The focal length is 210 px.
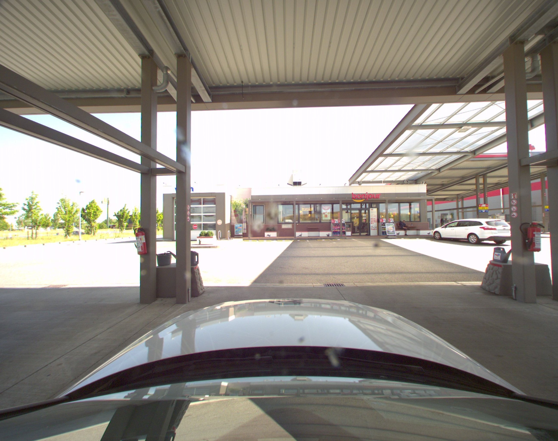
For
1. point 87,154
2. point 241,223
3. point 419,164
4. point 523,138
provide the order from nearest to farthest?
1. point 87,154
2. point 523,138
3. point 419,164
4. point 241,223

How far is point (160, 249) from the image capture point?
11.7 meters

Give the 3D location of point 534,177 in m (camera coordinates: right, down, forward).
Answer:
(25.99, -4.24, 21.57)

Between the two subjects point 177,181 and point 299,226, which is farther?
point 299,226

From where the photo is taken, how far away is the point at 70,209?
78.8 ft

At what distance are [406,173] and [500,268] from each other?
53.1ft

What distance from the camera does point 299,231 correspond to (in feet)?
58.4

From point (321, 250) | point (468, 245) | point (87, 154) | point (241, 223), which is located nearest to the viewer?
point (87, 154)

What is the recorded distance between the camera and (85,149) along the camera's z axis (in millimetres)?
2742

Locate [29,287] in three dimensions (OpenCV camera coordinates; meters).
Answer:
(-6.37, 1.68, 5.24)

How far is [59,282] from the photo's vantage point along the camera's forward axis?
5536 mm

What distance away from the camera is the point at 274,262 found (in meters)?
7.87

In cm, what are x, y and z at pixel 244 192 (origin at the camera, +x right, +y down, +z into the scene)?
(-346, -238, 1856)

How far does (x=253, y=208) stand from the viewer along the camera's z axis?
18.4m

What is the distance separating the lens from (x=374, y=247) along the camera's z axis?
11302mm

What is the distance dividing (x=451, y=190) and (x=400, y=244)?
21.5 m

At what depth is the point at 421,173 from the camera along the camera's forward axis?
17.6 metres

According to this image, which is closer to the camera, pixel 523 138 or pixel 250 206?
pixel 523 138

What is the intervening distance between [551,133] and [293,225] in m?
15.2

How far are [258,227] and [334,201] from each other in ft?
23.2

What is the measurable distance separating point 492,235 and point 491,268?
33.0ft

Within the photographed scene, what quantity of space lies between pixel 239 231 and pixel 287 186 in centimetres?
563

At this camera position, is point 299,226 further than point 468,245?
Yes
